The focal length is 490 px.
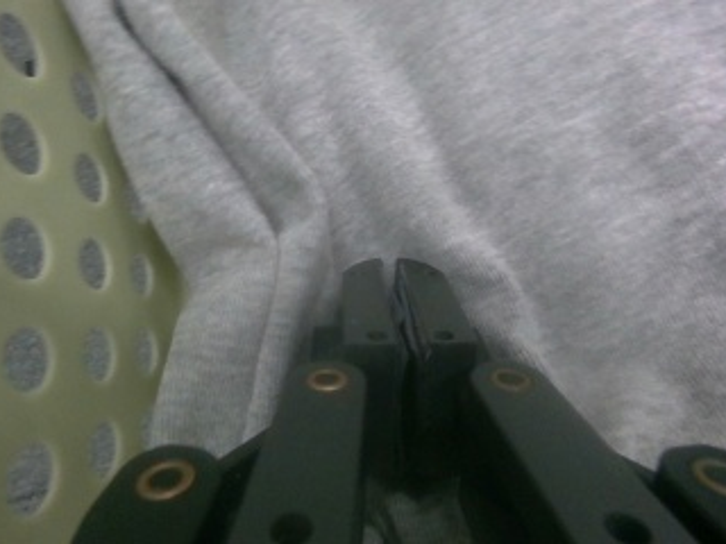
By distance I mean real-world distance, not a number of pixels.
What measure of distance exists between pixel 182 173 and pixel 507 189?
6.4cm

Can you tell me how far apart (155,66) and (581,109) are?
85mm

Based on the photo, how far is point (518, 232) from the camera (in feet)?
0.315

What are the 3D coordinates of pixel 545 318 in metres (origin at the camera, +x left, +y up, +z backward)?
(-0.033, -0.008, -0.091)

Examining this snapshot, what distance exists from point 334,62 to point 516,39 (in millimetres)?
39

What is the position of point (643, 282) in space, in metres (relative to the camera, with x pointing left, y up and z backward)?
(-0.055, -0.002, -0.098)

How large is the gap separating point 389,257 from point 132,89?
0.184ft

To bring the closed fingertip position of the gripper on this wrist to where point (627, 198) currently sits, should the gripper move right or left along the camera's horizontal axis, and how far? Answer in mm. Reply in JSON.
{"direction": "right", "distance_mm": 48}

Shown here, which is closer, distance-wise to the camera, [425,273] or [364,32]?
[425,273]

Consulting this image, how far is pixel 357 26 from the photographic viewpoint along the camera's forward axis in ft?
0.364

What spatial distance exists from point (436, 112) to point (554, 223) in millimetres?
34

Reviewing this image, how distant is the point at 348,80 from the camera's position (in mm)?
108

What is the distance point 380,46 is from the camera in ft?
0.361

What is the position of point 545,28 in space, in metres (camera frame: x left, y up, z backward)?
(-0.039, 0.052, -0.105)

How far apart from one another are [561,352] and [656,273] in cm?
2.6

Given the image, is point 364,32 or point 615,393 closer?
point 615,393

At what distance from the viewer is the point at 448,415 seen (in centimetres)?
7.3

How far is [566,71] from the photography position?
0.342 feet

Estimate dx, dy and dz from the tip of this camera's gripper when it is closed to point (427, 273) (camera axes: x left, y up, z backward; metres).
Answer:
(-0.007, 0.007, 0.025)

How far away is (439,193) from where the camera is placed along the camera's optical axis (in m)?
0.094

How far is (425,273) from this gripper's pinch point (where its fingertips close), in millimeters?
26

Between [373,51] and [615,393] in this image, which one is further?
[373,51]

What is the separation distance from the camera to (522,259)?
0.305 feet

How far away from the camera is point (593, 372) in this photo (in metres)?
0.090
